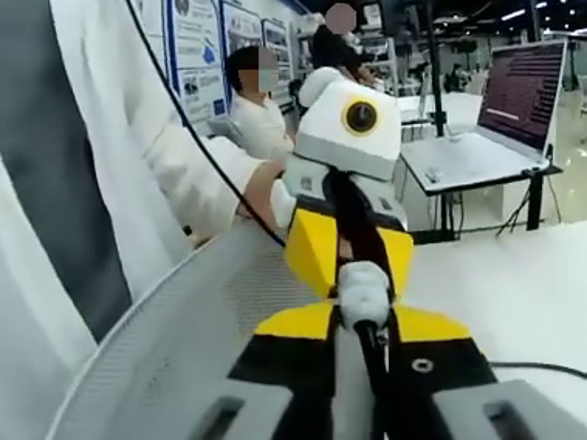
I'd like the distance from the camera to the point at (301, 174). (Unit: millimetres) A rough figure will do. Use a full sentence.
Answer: The range from the camera to the point at (301, 174) is 216 mm.
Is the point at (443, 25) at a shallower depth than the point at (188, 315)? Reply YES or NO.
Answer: NO
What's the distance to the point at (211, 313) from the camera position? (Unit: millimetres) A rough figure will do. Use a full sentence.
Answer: The estimated depth of the point at (211, 313) from the camera is 252 mm.
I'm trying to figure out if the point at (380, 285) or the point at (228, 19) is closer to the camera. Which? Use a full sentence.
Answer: In this photo, of the point at (380, 285) and the point at (228, 19), the one closer to the camera is the point at (380, 285).
